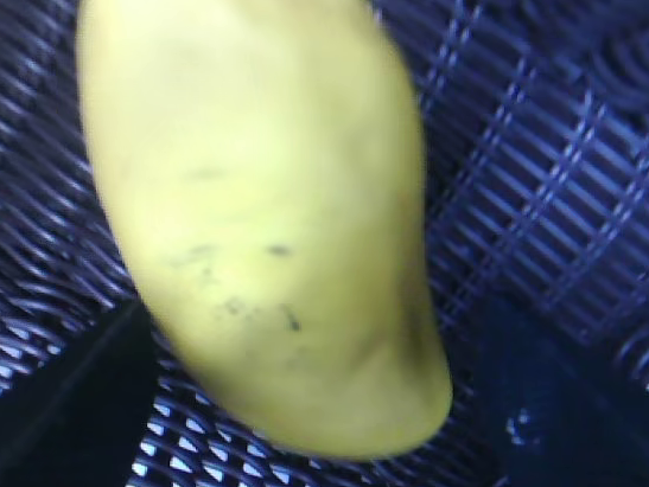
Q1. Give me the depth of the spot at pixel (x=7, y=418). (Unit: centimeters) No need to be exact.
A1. 8

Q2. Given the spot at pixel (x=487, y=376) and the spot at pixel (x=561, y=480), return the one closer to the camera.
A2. spot at pixel (x=561, y=480)

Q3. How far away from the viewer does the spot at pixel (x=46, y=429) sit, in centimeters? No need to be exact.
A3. 8

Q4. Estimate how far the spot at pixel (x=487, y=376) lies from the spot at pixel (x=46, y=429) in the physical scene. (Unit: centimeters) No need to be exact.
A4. 8

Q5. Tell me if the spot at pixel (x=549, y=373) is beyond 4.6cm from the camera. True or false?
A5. true

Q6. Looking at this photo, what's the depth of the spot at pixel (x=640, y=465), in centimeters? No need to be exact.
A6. 7

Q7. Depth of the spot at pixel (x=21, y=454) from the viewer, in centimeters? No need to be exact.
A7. 7

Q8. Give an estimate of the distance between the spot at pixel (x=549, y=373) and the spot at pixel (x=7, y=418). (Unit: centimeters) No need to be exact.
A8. 8

